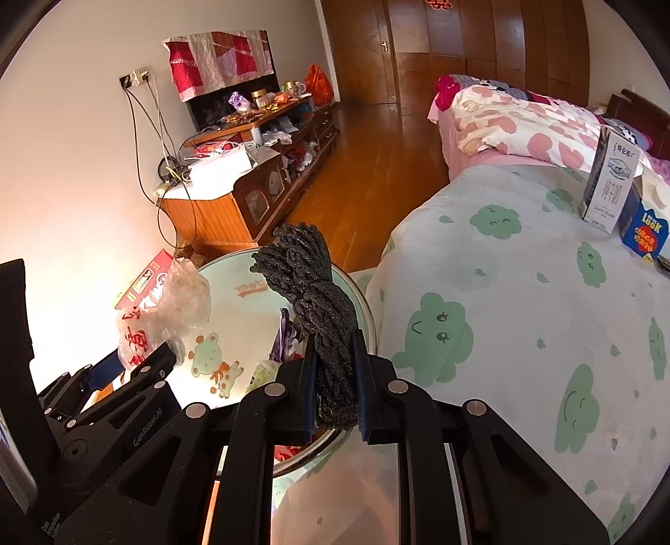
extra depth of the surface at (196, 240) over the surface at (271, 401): 1124 mm.
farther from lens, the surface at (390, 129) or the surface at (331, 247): The surface at (390, 129).
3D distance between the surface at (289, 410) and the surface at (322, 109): 2004 mm.
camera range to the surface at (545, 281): 162 mm.
